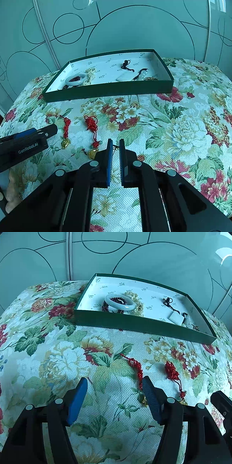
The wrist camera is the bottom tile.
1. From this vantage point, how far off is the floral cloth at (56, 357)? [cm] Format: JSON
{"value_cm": 14.9}
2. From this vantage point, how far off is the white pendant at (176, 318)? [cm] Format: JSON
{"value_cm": 24.2}
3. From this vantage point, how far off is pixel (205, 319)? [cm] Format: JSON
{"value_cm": 23.2}
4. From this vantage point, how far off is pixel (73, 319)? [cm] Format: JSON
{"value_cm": 19.8}
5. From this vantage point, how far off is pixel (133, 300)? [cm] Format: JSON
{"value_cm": 24.1}
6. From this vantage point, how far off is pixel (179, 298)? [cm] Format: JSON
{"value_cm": 32.2}
